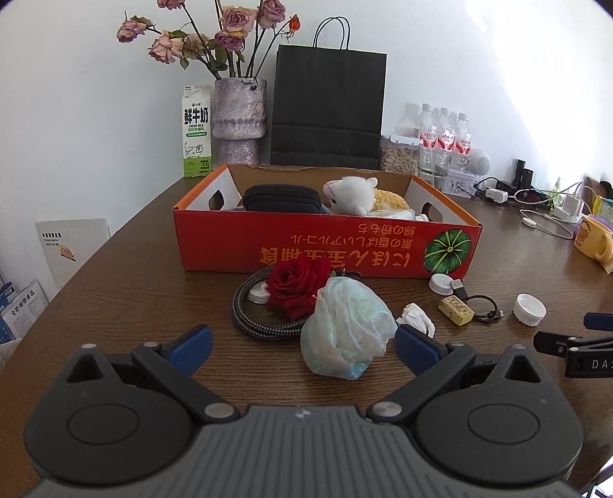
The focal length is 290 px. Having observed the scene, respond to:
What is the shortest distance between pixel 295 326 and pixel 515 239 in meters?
0.474

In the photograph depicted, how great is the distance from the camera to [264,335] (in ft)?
0.698

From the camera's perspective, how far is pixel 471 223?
11.33 inches

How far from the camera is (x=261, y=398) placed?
0.171 meters

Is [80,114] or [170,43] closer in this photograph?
[170,43]

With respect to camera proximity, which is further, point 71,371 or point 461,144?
point 461,144

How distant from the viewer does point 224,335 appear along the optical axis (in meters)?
0.220

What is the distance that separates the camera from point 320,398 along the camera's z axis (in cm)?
17.4

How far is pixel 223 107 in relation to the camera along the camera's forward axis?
571 millimetres

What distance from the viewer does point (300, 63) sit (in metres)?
0.545

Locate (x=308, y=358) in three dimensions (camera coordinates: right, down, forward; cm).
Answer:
(0.3, 6.7, 18.0)

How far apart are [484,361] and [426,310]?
7.33 inches

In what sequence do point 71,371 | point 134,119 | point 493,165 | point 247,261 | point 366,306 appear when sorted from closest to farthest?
point 71,371 → point 366,306 → point 247,261 → point 134,119 → point 493,165

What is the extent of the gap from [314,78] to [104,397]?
67.6cm

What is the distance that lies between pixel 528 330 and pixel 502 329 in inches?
1.53

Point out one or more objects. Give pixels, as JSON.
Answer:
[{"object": "box", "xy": [326, 249]}]

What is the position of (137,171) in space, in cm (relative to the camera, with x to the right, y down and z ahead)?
(-50.2, -25.5, 73.2)

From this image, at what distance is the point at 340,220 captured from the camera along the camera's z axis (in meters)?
0.262
